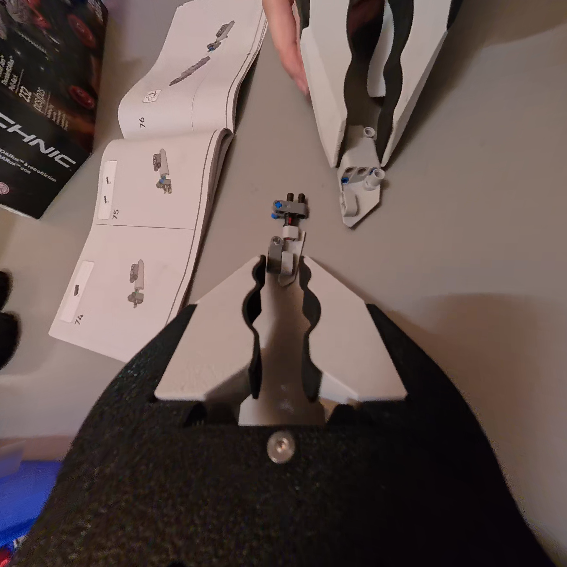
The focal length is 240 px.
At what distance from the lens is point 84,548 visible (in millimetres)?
38

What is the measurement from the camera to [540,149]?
0.427 feet

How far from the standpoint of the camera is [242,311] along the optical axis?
9.2 cm

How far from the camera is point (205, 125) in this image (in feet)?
0.677

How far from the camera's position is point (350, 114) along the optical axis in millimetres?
173

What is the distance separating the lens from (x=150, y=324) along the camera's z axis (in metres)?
0.174

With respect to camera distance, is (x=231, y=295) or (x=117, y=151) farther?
(x=117, y=151)

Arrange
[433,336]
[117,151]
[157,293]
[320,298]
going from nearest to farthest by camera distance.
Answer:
[320,298] → [433,336] → [157,293] → [117,151]

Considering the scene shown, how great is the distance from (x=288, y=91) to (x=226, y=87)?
0.054 m

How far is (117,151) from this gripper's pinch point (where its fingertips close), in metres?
0.197

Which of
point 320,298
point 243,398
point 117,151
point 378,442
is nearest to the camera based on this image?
point 378,442

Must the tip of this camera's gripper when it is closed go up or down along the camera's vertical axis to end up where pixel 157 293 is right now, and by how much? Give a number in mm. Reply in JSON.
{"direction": "down", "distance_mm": 22}

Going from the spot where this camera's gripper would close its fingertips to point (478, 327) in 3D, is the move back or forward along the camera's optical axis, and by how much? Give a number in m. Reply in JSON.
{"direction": "back", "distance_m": 0.034}

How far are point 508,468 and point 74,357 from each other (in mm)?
279

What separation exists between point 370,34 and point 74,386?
0.359 metres

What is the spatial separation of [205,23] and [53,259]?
0.292 m

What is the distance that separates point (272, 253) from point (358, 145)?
8.5 centimetres

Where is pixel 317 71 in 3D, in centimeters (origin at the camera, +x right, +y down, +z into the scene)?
(1.7, -11.0, 12.3)

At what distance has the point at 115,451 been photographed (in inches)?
2.06

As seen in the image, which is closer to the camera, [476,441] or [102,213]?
[476,441]

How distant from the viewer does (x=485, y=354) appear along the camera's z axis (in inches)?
4.51

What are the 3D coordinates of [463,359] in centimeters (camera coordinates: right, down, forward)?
(8.8, 3.7, 11.7)

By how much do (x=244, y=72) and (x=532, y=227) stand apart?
0.777 feet

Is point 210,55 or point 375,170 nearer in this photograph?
point 375,170

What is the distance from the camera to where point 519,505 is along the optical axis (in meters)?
0.099

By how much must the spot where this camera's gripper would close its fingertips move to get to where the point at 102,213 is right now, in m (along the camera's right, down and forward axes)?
(-0.166, -0.049, 0.066)

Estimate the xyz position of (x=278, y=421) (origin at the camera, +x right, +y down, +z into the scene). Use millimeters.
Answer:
(-3, 78, 134)
